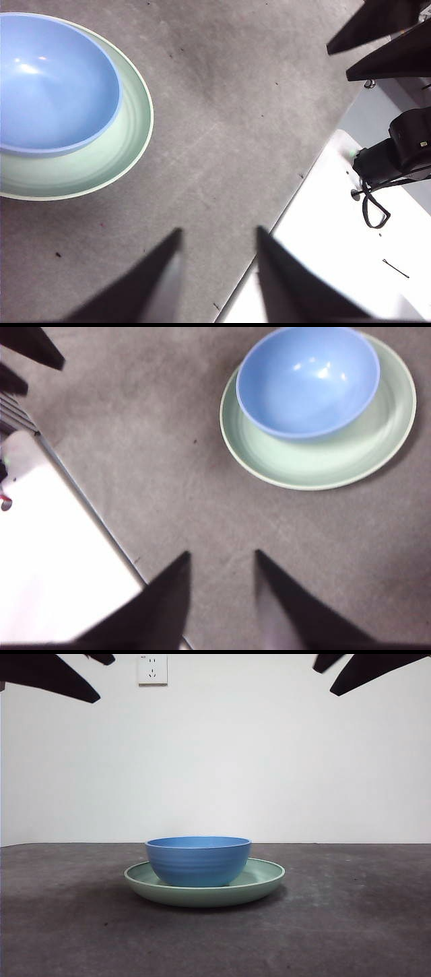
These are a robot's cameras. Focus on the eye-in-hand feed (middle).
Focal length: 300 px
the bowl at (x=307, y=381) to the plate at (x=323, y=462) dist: 10 cm
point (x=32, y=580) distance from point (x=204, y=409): 30 cm
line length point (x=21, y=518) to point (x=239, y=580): 31 cm
